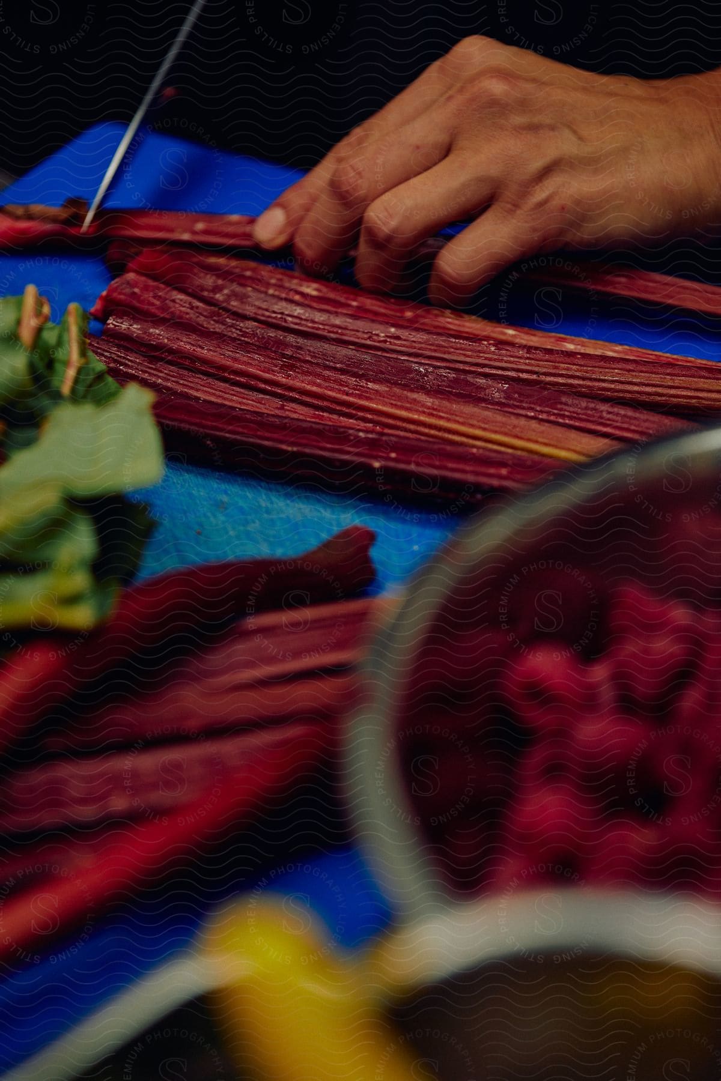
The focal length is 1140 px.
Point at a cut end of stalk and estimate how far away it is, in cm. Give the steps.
Location: (73, 351)
Edge pixels: (66, 397), (76, 304)
Apparent span = √((76 - 66)² + (397 - 304)²) = 94 px
Actual span ≈ 3.5 cm
Distance = focal length × actual span / apparent span = 1140 × 3.5 / 94 = 42.4 cm
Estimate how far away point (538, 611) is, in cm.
34.9
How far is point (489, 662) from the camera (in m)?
0.347
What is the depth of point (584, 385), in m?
0.428
